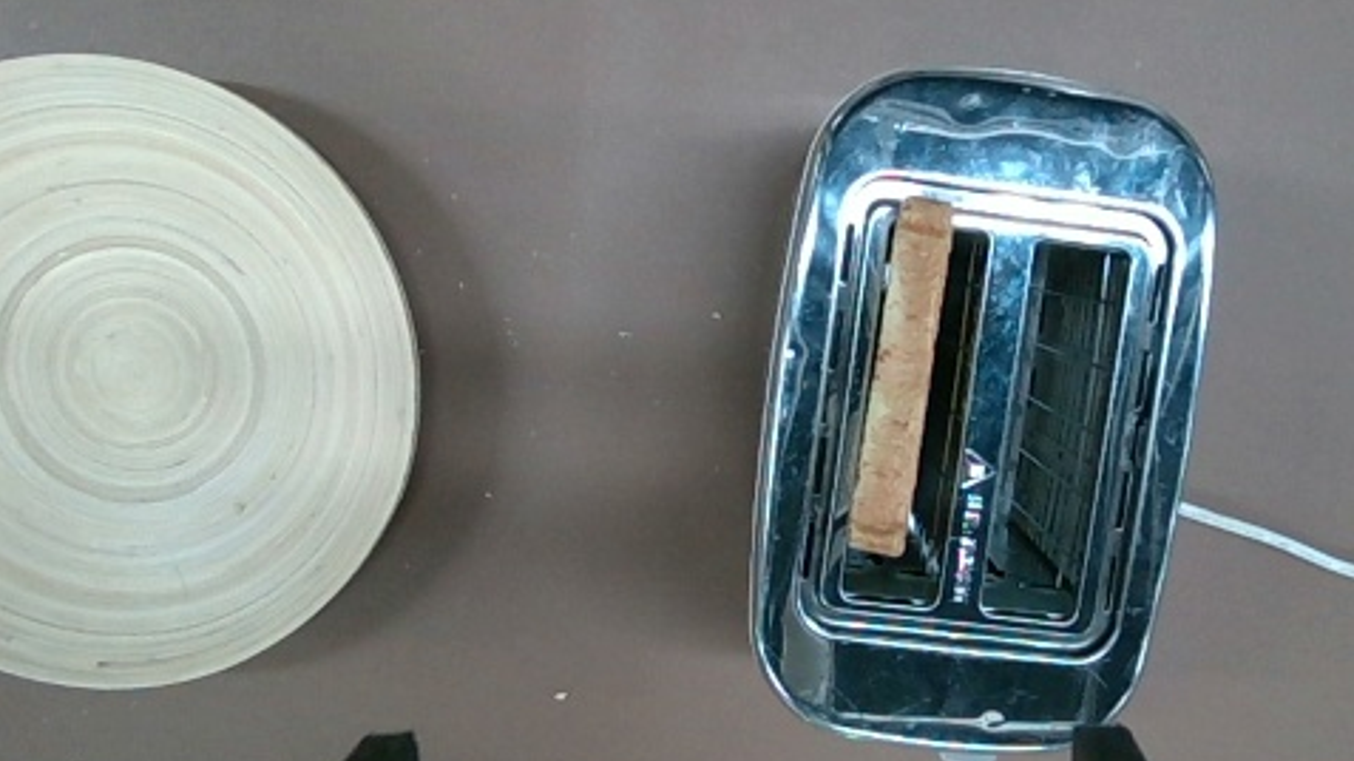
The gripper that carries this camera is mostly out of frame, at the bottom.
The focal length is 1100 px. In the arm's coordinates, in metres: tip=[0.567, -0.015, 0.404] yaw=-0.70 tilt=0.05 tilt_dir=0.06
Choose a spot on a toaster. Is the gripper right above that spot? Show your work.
Toaster: pixel (1000, 413)
Spot straight below the gripper: (763, 459)
Error right in the picture ≈ 0.086 m
Error up in the picture ≈ 0.016 m
Picture right, in the arm's axes = (cos(yaw), sin(yaw)) = (cos(-0.70), sin(-0.70)) = (0.765, -0.644)
Picture up, in the arm's axes = (-sin(yaw), cos(yaw)) = (0.644, 0.765)
Move = error right * picture right + error up * picture up = 0.086 * (0.765, -0.644) + 0.016 * (0.644, 0.765) = (0.076, -0.043) m
Goal = tip + move = (0.567, -0.015) + (0.076, -0.043) = (0.643, -0.058) m
Distance to move = sqrt(0.076^2 + (-0.043)^2) = 0.087 m
Lined up (within 0.02 m)? 0.087 >= 0.02, so no
